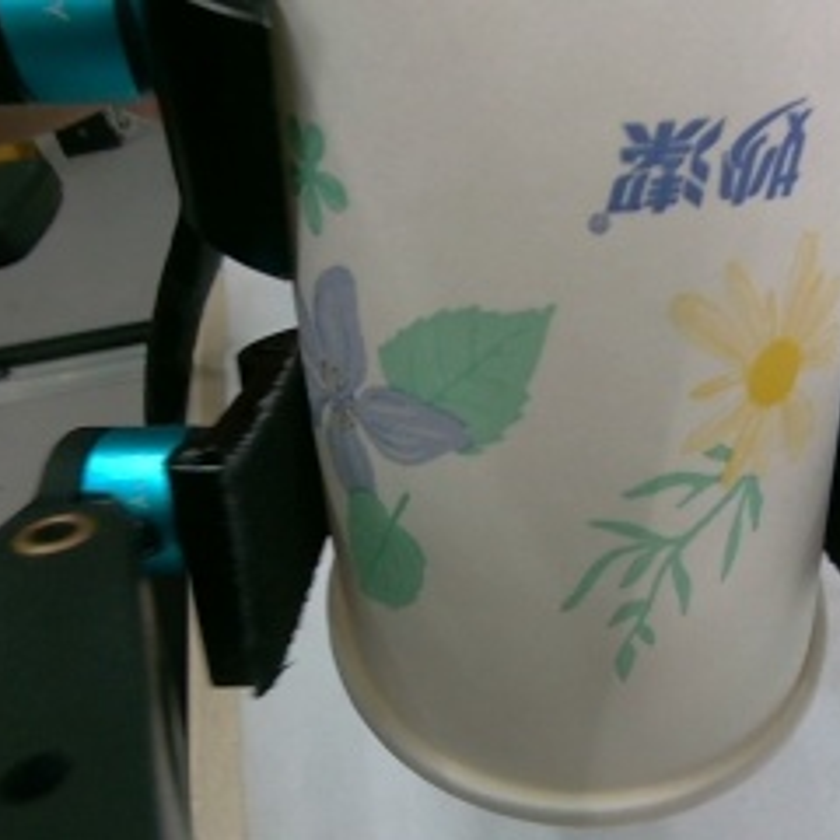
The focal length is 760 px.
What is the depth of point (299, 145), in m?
0.069
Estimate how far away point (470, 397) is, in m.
0.070
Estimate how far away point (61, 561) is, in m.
0.066
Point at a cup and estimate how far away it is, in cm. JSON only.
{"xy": [575, 351], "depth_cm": 6.6}
